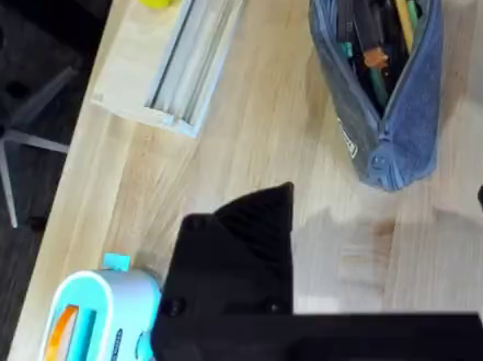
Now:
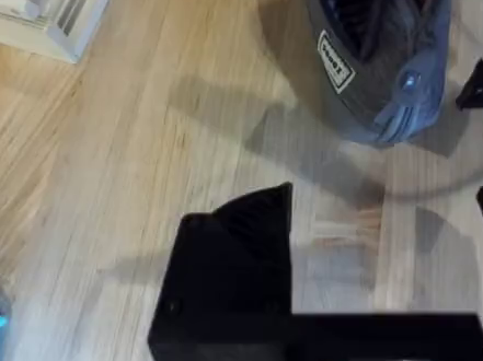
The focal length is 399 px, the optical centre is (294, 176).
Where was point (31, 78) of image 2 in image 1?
[171, 148]
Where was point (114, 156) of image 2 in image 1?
[218, 198]
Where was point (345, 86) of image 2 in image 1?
[355, 154]
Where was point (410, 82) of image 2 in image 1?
[389, 160]
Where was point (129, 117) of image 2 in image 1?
[227, 172]
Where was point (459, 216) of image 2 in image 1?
[452, 242]
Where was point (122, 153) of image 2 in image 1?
[223, 196]
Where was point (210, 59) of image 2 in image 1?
[276, 129]
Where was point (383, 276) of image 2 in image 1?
[391, 284]
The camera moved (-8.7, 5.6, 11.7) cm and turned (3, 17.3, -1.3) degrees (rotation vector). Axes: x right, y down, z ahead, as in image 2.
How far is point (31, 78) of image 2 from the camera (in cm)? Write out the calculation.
Match in image 1: (171, 148)
Lens distortion: small
Without the rotation = (171, 148) rotated by (-3, -17.3, 1.3) degrees = (22, 162)
Shift in y = 162 - 78 = 84 px
Pixels from centre = 162 - 176 = -14 px
Depth = (focal length * move down - pixels from centre * move ahead) / shift = (399 * 5.6 - (-14) * 11.7) / 84 = (2234.4 - (-163.8)) / 84 = 2398.2 / 84 = 28.5 cm
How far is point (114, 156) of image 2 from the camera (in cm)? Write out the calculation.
Match in image 1: (218, 198)
Lens distortion: small
Without the rotation = (218, 198) rotated by (-3, -17.3, 1.3) degrees = (80, 219)
Shift in y = 219 - 156 = 63 px
Pixels from centre = 219 - 176 = 43 px
Depth = (focal length * move down - pixels from centre * move ahead) / shift = (399 * 5.6 - 43 * 11.7) / 63 = (2234.4 - 503.1) / 63 = 1731.3 / 63 = 27.5 cm
